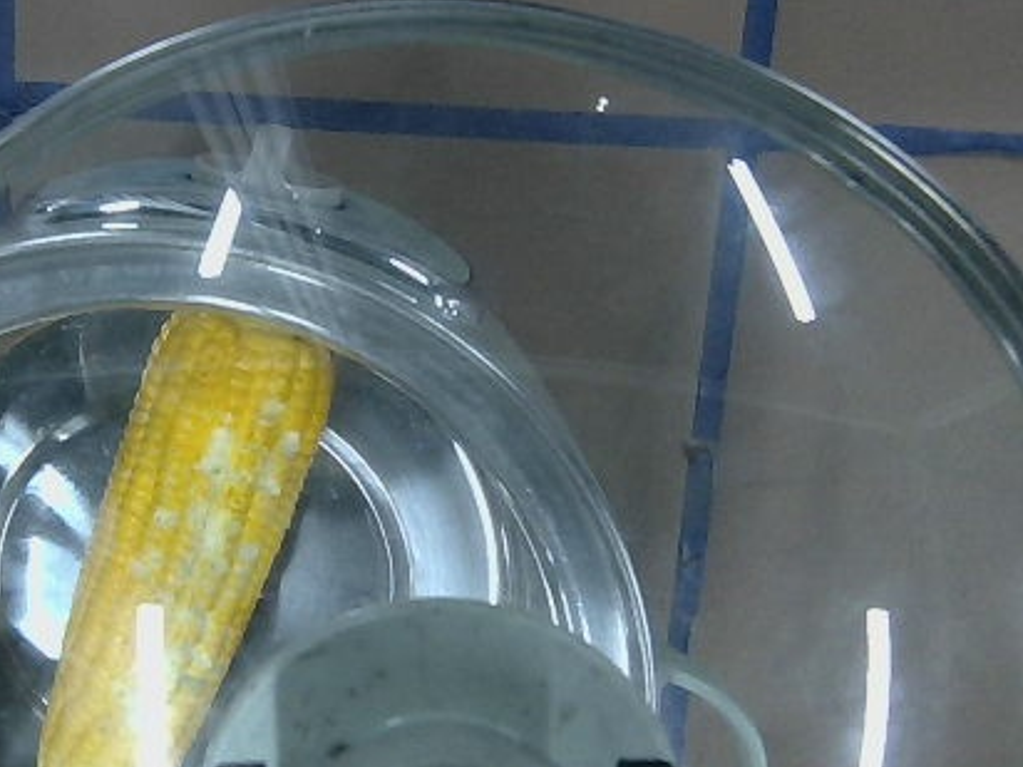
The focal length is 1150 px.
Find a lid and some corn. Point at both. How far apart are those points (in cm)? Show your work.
Lid: at (694, 390), depth: about 39.3 cm
Corn: at (232, 403), depth: about 29.8 cm
Gap in the image plane: about 14.7 cm
Depth gap = 39.3 - 29.8 = 9.5 cm
Total distance = sqrt(gap in the image plane^2 + depth gap^2) = sqrt(14.7^2 + 9.5^2) = 17.5 cm
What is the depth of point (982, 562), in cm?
40.9
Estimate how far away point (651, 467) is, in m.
0.399
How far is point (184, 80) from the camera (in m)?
0.187
